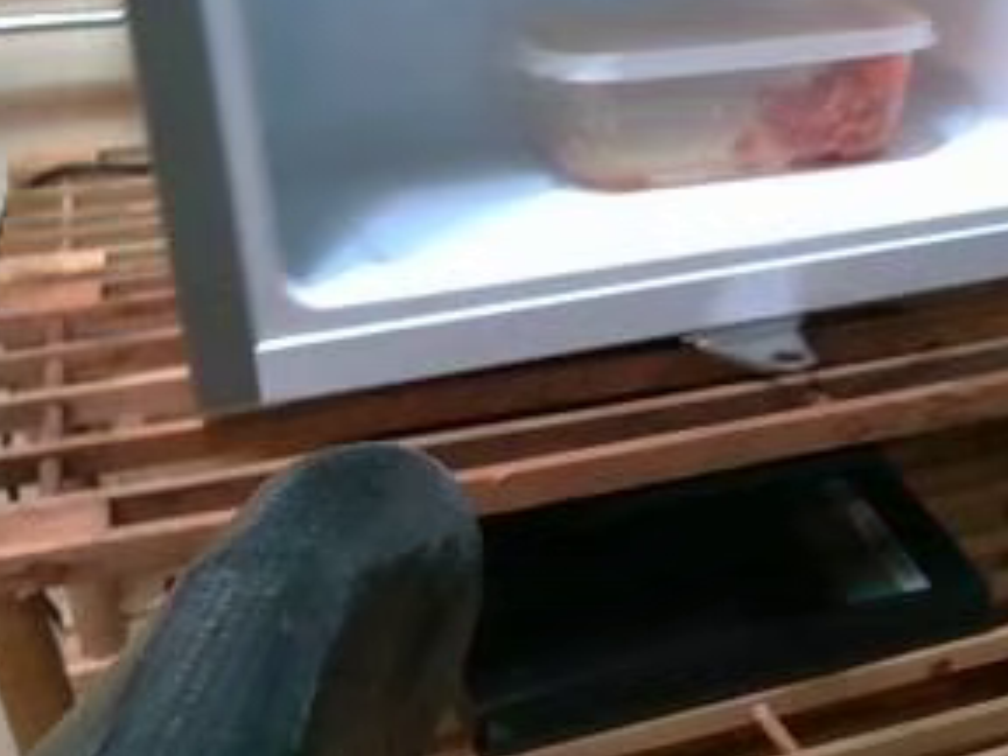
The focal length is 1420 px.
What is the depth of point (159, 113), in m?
0.443
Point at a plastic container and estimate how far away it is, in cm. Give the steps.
Position in the image: (712, 89)
Opposite edges: (534, 108), (910, 71)
Apparent span = sqrt((910 - 534)^2 + (108 - 71)^2) = 378 px
Real span ≈ 16.2 cm
Distance from the camera = focal length * real span / apparent span = 1420 * 16.2 / 378 = 60.9 cm
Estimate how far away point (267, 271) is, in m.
0.474
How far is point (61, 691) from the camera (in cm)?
45.0
